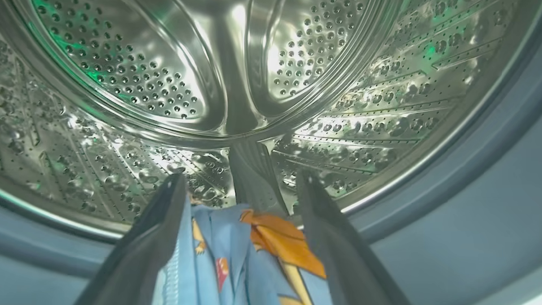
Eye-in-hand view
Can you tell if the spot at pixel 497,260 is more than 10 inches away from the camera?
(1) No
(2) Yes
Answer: (1) No
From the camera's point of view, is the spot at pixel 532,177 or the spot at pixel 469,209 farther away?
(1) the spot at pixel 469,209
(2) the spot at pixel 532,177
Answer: (1) the spot at pixel 469,209
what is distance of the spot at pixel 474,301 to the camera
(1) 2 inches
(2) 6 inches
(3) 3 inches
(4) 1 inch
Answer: (2) 6 inches
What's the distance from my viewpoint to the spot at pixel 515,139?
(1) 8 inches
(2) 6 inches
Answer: (2) 6 inches
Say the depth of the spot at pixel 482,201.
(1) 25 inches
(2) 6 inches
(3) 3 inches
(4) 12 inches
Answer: (2) 6 inches
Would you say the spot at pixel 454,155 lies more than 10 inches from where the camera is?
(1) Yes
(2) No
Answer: (2) No
